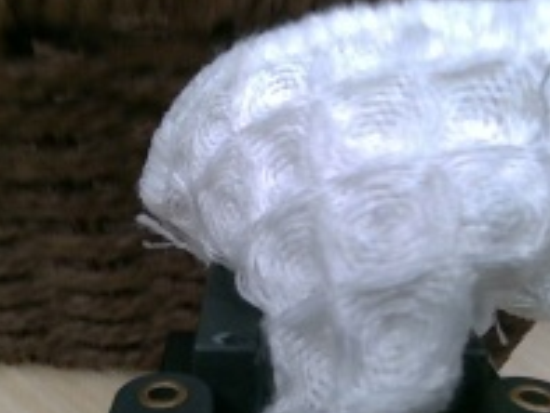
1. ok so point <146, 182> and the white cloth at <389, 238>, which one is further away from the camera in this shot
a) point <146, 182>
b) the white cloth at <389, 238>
a) point <146, 182>
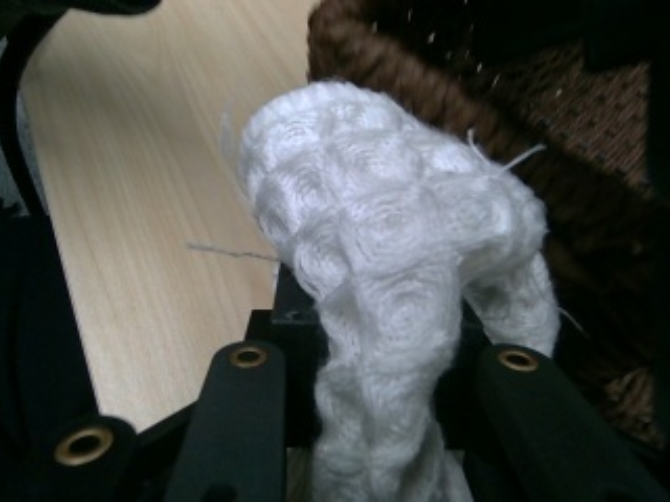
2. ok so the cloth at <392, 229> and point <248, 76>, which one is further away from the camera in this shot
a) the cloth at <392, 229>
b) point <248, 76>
b) point <248, 76>
